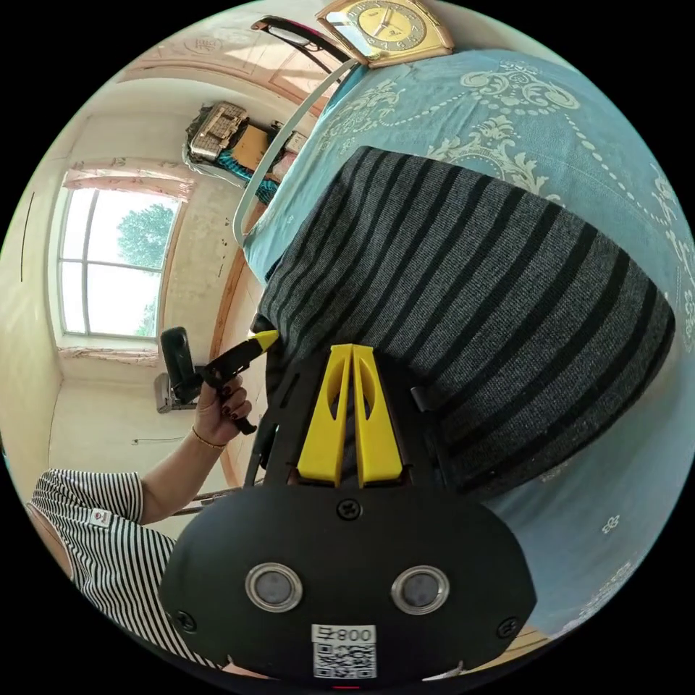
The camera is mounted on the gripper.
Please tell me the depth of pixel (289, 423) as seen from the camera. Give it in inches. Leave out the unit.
2.9
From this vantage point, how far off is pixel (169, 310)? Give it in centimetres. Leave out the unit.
232.8
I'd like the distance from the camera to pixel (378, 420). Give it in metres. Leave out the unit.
0.077
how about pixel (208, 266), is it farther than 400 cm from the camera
Nope
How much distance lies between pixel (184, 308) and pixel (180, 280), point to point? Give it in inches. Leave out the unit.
18.3
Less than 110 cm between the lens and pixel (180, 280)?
Nope
